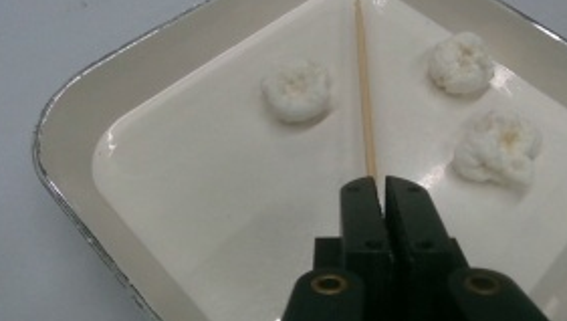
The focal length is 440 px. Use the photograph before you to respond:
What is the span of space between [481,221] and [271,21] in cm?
10.8

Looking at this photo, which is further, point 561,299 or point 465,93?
point 465,93

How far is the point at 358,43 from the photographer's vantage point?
0.17 m

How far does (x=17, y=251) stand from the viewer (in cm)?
13.3

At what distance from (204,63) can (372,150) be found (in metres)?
0.07

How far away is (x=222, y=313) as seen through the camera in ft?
0.38

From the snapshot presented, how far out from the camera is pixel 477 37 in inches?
5.92

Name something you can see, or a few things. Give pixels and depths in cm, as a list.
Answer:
- tray (69, 130): 13.9 cm
- wooden skewer (366, 89): 15.4 cm

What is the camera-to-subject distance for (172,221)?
0.13 metres

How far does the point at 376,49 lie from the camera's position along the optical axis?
0.542ft

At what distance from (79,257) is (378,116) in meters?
0.10

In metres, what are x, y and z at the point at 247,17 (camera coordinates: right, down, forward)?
(-0.013, -0.053, 0.168)

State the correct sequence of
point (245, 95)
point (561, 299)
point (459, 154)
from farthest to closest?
point (245, 95), point (459, 154), point (561, 299)

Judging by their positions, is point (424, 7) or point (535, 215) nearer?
point (535, 215)

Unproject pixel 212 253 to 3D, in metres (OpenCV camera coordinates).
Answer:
(-0.020, 0.027, 0.126)

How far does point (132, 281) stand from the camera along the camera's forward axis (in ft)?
0.35

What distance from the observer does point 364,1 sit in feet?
0.59

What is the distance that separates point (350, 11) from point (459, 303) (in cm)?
14.1
